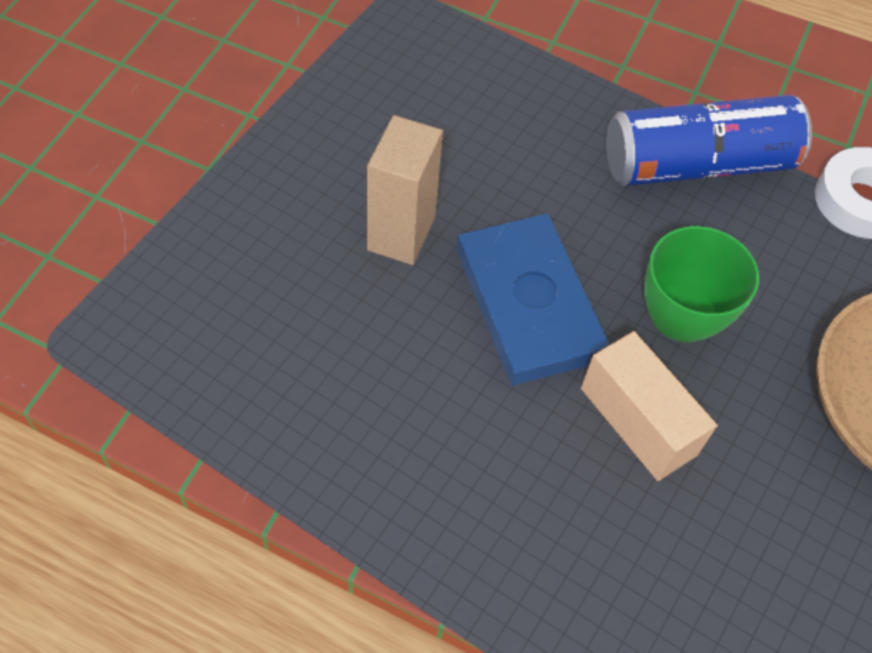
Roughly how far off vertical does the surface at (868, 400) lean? 90 deg.
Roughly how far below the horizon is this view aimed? 59 deg.
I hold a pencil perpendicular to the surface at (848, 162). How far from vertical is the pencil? 1 deg.
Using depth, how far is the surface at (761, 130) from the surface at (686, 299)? 132 mm.
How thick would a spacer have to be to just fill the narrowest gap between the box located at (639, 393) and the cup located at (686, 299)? 28 mm.
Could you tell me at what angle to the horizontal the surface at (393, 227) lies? 90 deg.
